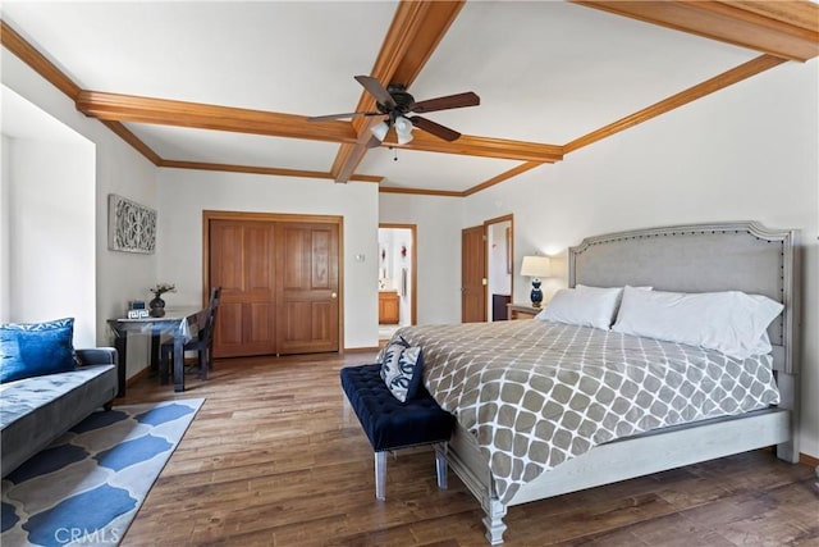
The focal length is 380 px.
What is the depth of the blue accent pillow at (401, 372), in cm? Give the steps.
Endpoints: (401, 342), (401, 402)
Physical size: about 37.1 cm
Size in pixels = 402 - 342 = 60 px
Depth = focal length * physical size / size in pixels = 380 * 37.1 / 60 = 235.0 cm
